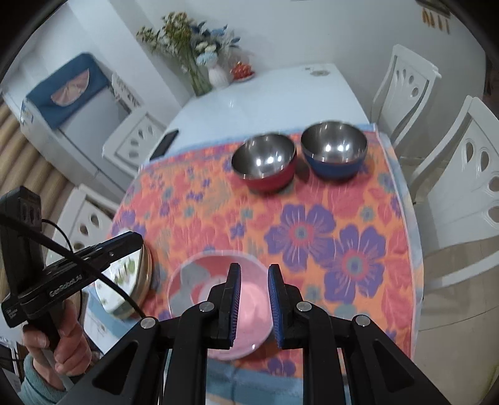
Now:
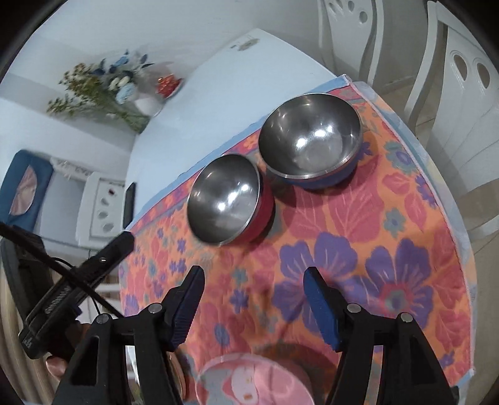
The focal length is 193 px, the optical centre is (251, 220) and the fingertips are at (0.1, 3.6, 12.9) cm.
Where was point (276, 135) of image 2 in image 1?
[314, 136]
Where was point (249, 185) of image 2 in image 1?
[283, 158]
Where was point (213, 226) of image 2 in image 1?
[247, 171]
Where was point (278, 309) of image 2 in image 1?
[266, 244]
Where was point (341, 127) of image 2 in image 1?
[354, 149]
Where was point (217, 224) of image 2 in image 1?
[251, 171]
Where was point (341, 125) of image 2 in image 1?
[354, 147]
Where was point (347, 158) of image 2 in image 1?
[350, 159]
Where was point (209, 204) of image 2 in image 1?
[252, 156]
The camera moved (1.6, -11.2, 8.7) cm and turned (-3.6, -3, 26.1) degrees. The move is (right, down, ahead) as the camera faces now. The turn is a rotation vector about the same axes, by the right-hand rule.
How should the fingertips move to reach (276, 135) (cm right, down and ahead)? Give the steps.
In image 1: (314, 136)
Lens distortion: too large to triangulate
Depth ≈ 22.2 cm
Right of the camera ≈ 3.2 cm
Down from the camera ≈ -10.7 cm
From the fingertips = (right, down, depth) - fingertips = (3.2, -10.7, 22.2) - (0.1, 3.6, 12.9) = (3.1, -14.3, 9.3) cm
Would closing now pinch that exact spot? no
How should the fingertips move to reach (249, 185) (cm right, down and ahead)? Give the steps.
In image 1: (283, 158)
Lens distortion: too large to triangulate
Depth ≈ 25.5 cm
Right of the camera = (x - centre x) · depth / focal length = (249 - 251) · 25.5 / 193 = -0.3 cm
Down from the camera = (y - centre y) · depth / focal length = (185 - 220) · 25.5 / 193 = -4.6 cm
From the fingertips = (right, down, depth) - fingertips = (-0.3, -4.6, 25.5) - (0.1, 3.6, 12.9) = (-0.4, -8.2, 12.6) cm
Would closing now pinch that exact spot? no
